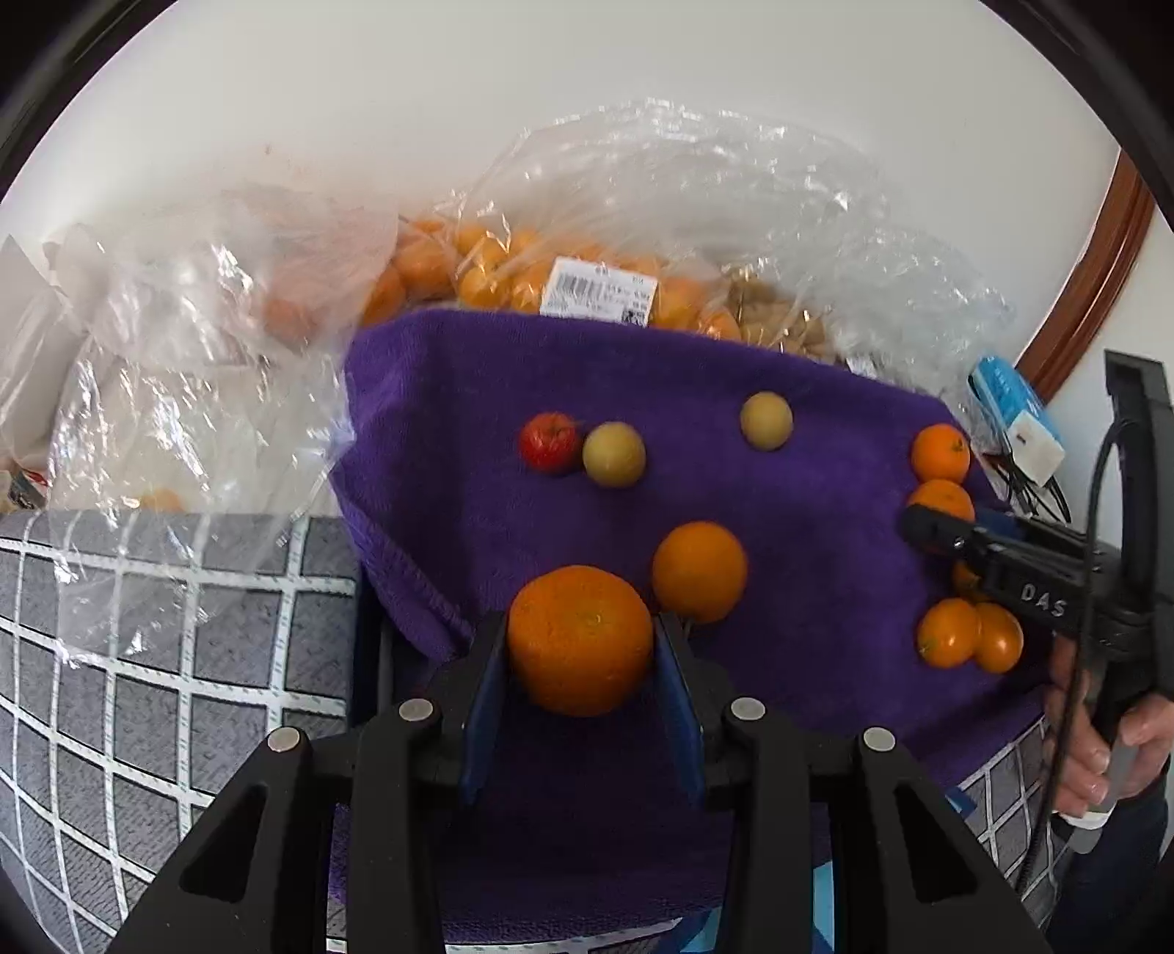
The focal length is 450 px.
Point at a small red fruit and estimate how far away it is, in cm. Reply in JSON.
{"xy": [549, 440], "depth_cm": 16.2}
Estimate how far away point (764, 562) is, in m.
0.166
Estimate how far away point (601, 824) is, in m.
0.104
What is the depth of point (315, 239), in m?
0.167
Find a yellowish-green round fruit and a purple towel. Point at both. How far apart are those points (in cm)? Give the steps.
Yellowish-green round fruit: at (613, 453), depth ≈ 16.1 cm
Purple towel: at (806, 513), depth ≈ 18.7 cm
Gap in the image plane ≈ 9.4 cm
Depth gap = 18.7 − 16.1 = 2.6 cm
Distance = √(gap in the image plane² + depth gap²) = √(9.4² + 2.6²) = 9.8 cm
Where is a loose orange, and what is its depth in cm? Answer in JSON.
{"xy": [699, 570], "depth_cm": 13.1}
